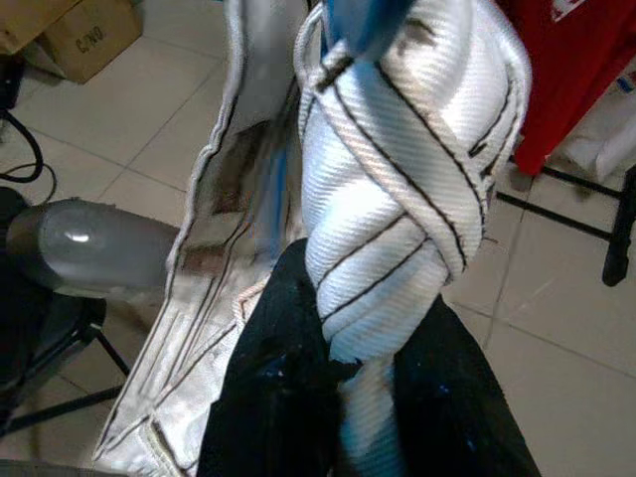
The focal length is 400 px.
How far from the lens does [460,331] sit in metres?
0.063

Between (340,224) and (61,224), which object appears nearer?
(340,224)

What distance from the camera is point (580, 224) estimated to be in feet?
3.237

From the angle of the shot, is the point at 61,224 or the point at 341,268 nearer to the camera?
the point at 341,268

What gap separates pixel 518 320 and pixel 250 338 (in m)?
0.970

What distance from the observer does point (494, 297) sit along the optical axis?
3.033 ft

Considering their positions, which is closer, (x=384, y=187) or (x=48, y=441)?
(x=384, y=187)

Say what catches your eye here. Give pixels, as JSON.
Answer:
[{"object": "box", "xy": [87, 32]}]

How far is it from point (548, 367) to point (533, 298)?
152 mm

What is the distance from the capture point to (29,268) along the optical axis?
14.97 inches

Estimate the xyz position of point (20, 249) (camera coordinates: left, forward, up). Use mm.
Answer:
(287, 378, -17)

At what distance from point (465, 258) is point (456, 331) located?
1.1 centimetres

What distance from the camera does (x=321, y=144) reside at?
2.38 inches

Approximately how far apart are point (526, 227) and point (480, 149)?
3.498 feet

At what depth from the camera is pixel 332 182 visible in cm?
6.0

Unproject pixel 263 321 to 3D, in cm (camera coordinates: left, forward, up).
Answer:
(0.9, 6.4, -1.4)

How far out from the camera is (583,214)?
3.310 feet

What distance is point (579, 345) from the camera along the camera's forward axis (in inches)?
34.07
